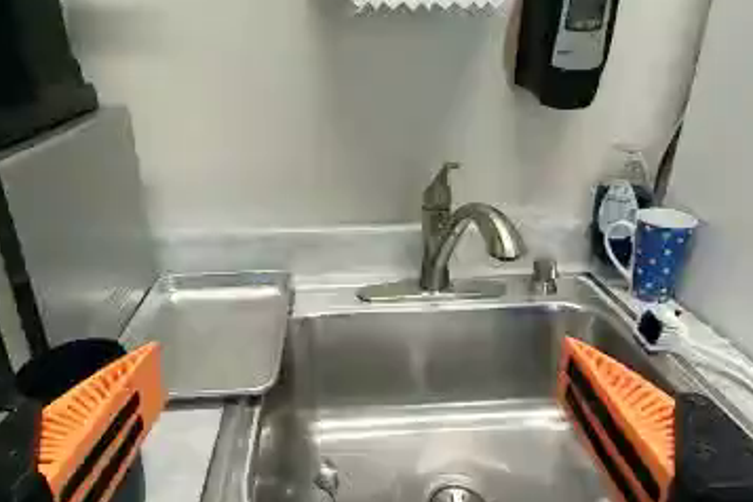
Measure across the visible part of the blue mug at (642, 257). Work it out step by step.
True size ≈ 14.4 cm
Edge pixels: (634, 292), (655, 208)
Apparent size = √((655 - 634)² + (292 - 208)²) = 87 px
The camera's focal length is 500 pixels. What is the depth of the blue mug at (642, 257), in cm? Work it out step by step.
Distance from the camera = focal length × true size / apparent size = 500 × 14.4 / 87 = 82.8 cm
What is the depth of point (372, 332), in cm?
84.1
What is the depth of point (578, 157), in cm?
91.5
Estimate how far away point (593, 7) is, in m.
0.72
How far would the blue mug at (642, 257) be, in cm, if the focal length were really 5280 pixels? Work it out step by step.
Distance from the camera = focal length × true size / apparent size = 5280 × 14.4 / 87 = 873.9 cm
